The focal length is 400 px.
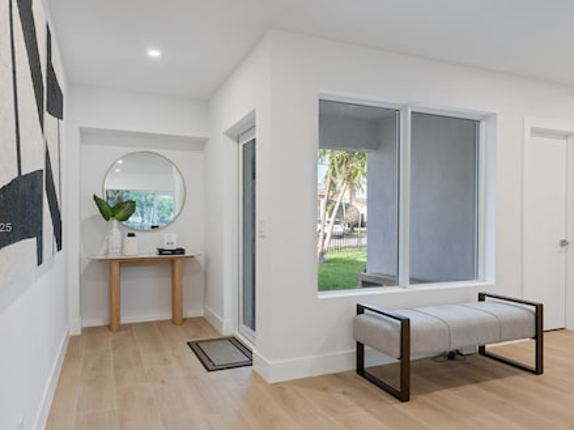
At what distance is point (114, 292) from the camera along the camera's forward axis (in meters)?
4.13

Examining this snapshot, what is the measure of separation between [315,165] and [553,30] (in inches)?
81.3

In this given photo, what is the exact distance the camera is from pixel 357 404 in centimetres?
257

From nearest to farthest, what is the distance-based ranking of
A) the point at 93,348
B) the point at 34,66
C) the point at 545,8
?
1. the point at 34,66
2. the point at 545,8
3. the point at 93,348

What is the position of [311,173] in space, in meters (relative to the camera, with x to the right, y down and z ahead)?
(0.18, -0.32, 3.10)

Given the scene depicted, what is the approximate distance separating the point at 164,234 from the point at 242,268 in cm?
120

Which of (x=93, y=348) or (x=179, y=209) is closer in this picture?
(x=93, y=348)

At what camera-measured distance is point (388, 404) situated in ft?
8.48

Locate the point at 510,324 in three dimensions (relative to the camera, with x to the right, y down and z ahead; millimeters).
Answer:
(1699, 844, 3133)

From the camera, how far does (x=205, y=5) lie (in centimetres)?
268

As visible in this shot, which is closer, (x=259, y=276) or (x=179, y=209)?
(x=259, y=276)

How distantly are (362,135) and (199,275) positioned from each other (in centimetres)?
261

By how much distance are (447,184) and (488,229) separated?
56cm

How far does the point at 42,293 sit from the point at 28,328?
47 centimetres

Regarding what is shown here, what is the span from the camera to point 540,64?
385 centimetres

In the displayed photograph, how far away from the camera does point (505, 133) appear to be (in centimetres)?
398

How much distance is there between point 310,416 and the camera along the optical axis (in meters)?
2.39

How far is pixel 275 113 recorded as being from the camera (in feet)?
9.72

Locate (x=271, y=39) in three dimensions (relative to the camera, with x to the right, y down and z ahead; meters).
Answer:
(-0.12, -1.28, 2.97)

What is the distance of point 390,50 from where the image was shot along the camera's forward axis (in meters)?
3.41

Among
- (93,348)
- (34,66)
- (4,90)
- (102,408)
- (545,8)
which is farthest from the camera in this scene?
(93,348)

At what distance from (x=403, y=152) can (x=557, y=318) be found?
8.68 ft
